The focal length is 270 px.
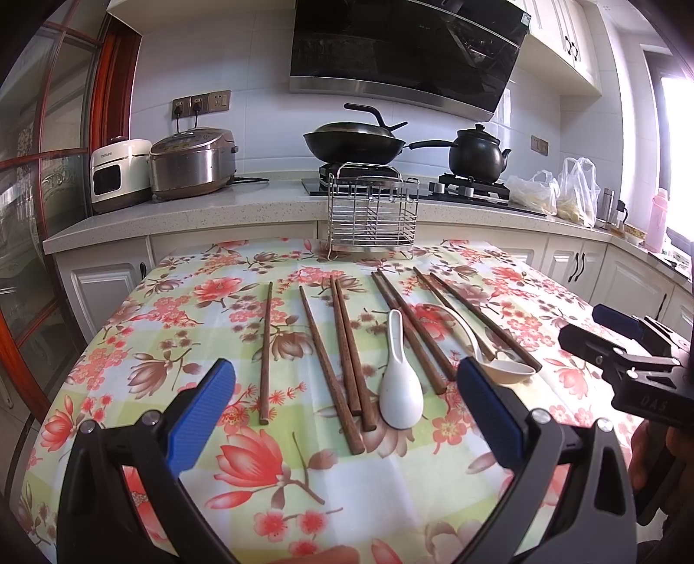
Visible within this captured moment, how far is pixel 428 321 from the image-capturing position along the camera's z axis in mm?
309

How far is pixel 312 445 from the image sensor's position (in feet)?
0.53

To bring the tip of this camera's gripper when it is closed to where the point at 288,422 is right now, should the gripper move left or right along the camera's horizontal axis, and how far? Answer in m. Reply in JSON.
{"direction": "left", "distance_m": 0.042}

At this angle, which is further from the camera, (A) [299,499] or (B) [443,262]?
(B) [443,262]

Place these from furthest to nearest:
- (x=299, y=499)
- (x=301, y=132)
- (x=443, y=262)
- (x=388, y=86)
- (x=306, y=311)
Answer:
(x=301, y=132) > (x=388, y=86) > (x=443, y=262) > (x=306, y=311) > (x=299, y=499)

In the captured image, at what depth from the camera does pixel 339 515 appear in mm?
115

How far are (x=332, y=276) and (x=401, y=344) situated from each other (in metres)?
0.19

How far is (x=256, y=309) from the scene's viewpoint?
320 mm

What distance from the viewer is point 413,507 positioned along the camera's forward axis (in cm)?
11.8

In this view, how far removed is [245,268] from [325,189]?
0.995 ft

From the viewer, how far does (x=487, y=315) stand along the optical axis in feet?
1.06

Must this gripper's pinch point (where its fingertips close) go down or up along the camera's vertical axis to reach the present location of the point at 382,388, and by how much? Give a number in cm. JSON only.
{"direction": "down", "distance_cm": 4.8}

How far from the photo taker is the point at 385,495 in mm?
128

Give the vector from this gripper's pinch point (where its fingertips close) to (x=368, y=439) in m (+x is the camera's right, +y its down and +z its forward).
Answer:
(0.017, 0.075, 0.038)

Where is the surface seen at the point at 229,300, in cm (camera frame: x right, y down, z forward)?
(-15.6, 1.9, 33.6)

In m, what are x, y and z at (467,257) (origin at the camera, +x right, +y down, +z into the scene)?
(0.267, -0.063, 0.540)

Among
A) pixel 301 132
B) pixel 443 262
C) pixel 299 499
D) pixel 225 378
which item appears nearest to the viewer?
pixel 225 378

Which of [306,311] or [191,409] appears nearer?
[191,409]

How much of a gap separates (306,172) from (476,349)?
963 mm

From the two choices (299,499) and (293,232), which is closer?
(299,499)

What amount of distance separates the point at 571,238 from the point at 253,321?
1060mm

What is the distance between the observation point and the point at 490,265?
49.9cm

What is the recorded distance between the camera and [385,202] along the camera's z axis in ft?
1.43

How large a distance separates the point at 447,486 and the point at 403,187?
42.0 cm

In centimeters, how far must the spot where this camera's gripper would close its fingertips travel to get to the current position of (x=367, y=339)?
14.8

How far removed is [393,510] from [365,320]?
21.4 cm

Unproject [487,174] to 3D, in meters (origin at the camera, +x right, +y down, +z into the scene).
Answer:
(0.496, -0.391, 0.782)
